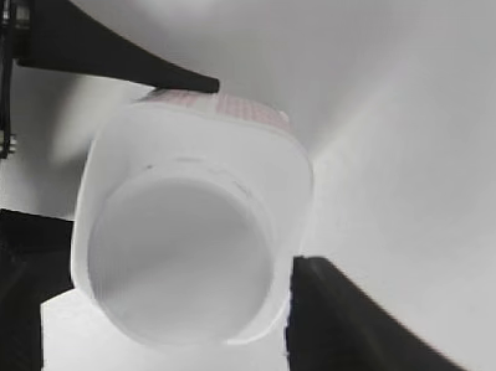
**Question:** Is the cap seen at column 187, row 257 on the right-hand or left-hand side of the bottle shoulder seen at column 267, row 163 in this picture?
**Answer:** Left

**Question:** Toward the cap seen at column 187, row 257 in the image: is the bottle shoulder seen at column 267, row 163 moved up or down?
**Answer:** Down

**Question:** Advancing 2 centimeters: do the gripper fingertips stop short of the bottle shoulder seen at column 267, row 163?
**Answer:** Yep

